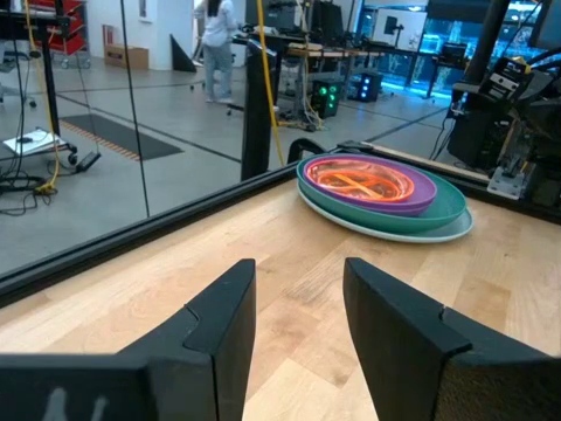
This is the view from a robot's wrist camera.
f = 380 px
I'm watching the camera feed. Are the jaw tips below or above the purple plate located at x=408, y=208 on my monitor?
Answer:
below
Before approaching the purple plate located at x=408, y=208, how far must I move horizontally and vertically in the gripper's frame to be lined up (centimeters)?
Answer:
17.9 to the right, then 10.6 down
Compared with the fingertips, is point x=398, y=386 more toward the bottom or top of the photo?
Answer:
bottom
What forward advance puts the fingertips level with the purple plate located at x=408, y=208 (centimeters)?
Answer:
37.1
